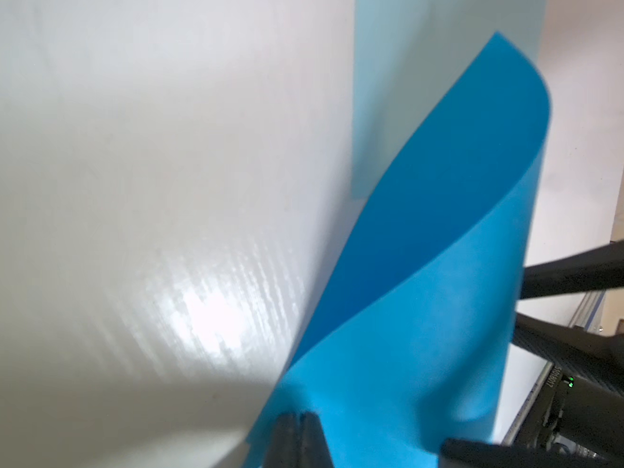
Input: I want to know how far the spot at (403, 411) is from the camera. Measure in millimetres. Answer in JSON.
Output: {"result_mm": 113}
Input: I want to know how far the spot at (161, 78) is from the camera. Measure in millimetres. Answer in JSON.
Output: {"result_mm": 58}
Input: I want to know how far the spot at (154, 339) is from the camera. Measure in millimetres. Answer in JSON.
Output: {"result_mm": 66}
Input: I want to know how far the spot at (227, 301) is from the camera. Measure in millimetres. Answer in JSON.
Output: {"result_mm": 76}
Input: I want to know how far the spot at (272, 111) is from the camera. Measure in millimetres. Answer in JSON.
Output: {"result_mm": 74}
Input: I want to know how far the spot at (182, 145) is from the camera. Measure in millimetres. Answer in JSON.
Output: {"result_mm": 62}
